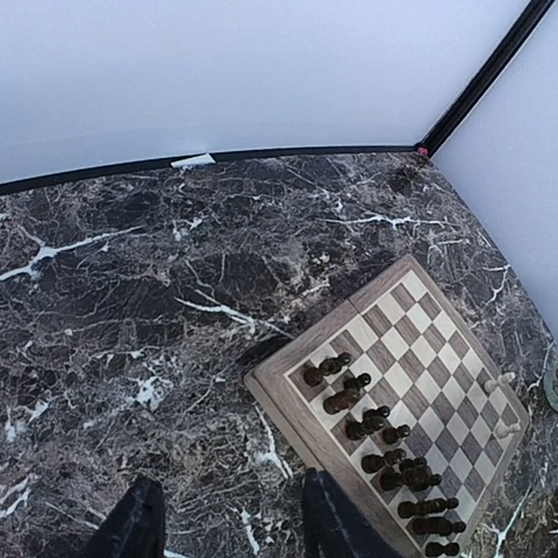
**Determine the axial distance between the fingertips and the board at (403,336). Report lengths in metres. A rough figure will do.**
About 0.28 metres

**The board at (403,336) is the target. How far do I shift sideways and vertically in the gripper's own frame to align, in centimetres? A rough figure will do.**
Right: 19 centimetres, down: 13 centimetres

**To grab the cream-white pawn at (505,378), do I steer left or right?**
Right

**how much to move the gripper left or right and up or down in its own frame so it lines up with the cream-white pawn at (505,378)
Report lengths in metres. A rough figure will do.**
Right: 0.32 metres, down: 0.17 metres

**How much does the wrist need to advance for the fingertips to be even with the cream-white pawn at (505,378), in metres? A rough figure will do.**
About 0.24 metres

